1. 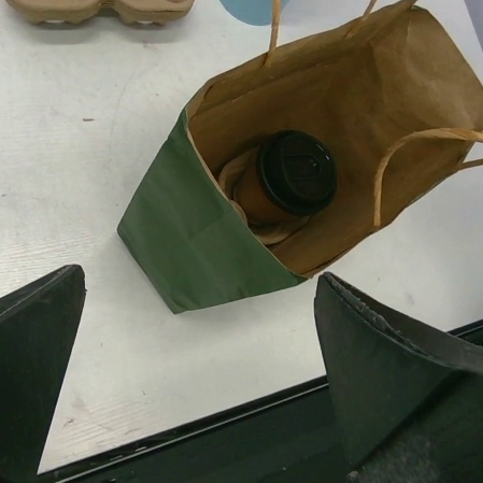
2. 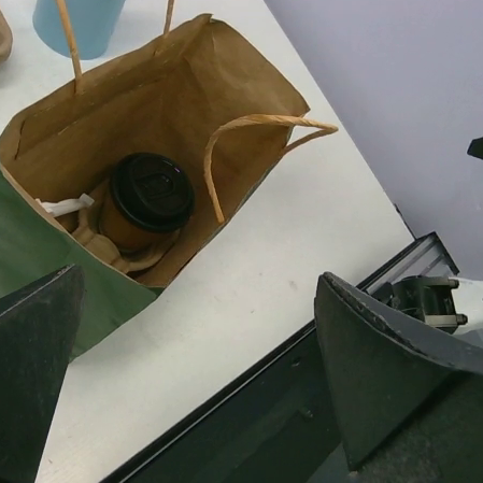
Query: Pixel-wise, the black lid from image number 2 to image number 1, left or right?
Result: right
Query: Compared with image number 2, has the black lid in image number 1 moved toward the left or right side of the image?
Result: right
